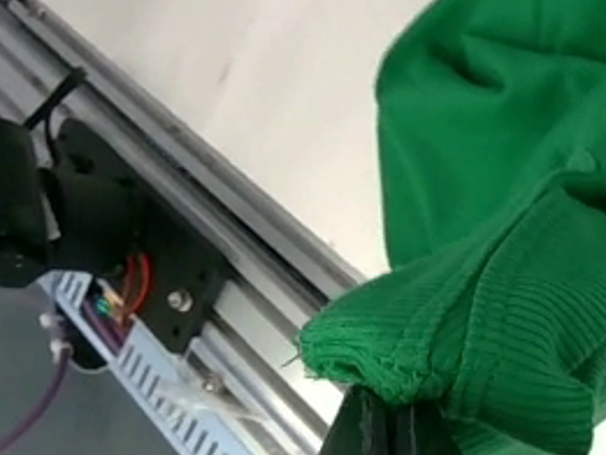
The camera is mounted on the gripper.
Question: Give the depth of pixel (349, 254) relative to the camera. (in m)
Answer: That's 0.492 meters.

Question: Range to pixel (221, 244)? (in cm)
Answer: I'd say 56.2 centimeters.

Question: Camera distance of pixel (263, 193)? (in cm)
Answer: Looks like 54.6 centimeters.

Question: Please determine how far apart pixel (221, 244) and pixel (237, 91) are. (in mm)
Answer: About 93 millimeters apart.

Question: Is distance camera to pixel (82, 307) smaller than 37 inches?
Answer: yes

